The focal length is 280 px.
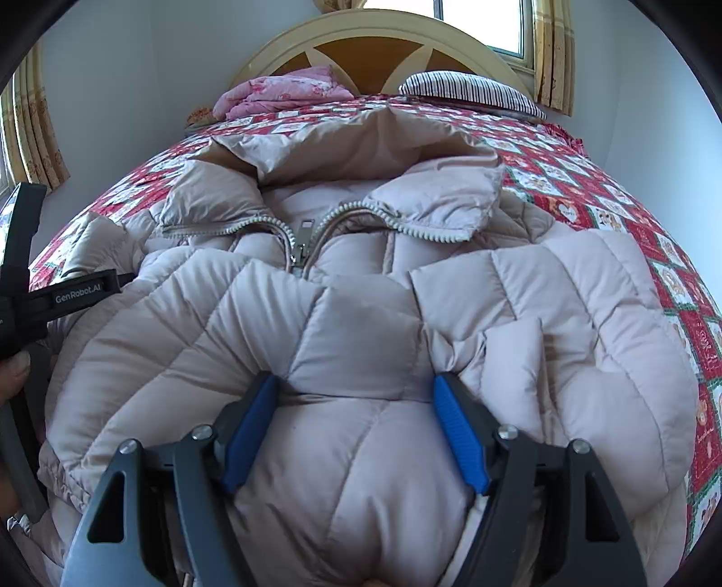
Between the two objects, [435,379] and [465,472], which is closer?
[465,472]

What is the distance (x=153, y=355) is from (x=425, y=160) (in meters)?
0.233

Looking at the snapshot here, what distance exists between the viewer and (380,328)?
0.107 meters

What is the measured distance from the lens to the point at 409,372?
4.17 inches

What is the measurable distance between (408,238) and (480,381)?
0.312 feet

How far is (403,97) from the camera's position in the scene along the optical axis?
3.058ft

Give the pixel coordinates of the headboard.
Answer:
[374,40]

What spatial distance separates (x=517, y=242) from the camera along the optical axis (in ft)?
0.527

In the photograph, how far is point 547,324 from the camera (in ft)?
0.341

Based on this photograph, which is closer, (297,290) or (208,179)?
(297,290)

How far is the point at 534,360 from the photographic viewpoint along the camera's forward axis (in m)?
0.084

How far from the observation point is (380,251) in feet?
0.520

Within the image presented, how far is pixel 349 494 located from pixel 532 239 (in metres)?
0.197

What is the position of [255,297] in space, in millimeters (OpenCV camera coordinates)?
(-42, -5, 116)

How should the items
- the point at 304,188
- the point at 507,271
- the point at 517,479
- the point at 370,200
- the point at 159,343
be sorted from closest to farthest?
the point at 517,479
the point at 159,343
the point at 507,271
the point at 370,200
the point at 304,188

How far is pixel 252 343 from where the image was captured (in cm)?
10.8

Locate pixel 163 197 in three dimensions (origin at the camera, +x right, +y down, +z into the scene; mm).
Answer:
(-273, -158, 308)

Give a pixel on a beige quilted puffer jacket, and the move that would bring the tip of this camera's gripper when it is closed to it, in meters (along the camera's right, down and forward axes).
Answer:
(361,316), offset (0.002, -0.033, -0.021)

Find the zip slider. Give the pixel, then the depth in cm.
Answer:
(301,244), 16.8 cm

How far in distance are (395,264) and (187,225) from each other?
0.151 m
